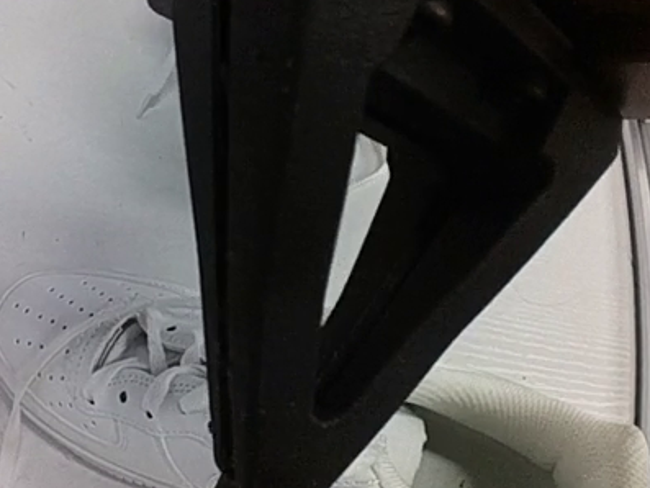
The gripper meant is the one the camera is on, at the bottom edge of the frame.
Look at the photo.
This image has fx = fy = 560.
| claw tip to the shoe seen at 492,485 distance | 16.1 cm. |
